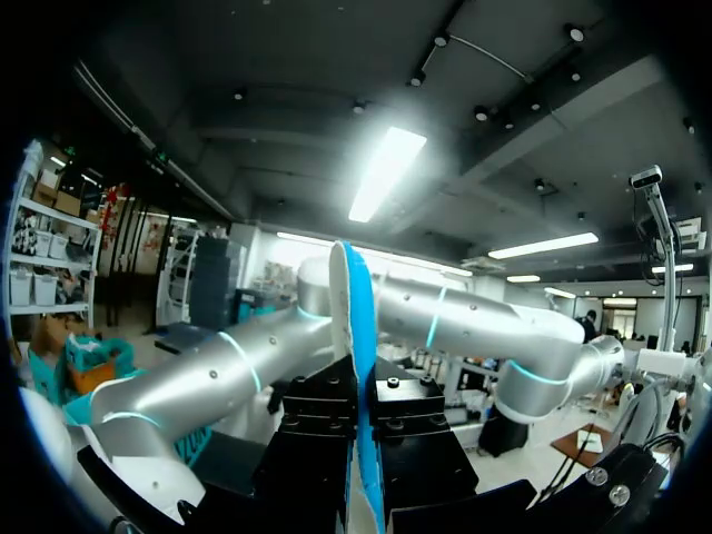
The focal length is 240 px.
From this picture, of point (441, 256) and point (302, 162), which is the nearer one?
point (302, 162)

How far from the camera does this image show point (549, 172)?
1.978 metres

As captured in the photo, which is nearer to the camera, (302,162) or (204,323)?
(204,323)

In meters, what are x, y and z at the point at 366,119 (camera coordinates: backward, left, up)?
(-2.112, -0.038, 1.635)

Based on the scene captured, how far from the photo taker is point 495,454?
129.9 cm

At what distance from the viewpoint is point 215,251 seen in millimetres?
1555

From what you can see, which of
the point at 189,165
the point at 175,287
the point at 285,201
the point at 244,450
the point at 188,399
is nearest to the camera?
the point at 188,399

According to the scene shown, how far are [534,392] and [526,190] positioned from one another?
3.273 metres

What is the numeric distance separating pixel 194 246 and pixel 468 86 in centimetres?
446.8

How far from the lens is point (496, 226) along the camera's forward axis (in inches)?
136.44

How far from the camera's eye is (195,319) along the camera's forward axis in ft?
4.873

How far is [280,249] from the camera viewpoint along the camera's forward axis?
493.6 cm

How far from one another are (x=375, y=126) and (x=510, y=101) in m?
1.435

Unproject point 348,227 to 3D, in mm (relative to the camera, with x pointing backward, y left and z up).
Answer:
(-4801, 292, 956)

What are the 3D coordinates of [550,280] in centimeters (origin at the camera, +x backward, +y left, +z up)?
(-456.7, -472.9, -18.0)

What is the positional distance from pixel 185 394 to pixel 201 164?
12.430 ft

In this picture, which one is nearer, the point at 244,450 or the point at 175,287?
the point at 244,450

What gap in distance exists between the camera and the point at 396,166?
6.547 ft

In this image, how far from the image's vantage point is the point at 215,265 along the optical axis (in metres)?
1.552

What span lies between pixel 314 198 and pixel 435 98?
3017 mm

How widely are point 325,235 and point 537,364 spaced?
467.8 centimetres

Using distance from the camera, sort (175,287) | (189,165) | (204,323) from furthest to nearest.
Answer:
1. (175,287)
2. (189,165)
3. (204,323)

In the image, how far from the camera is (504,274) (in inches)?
193.54
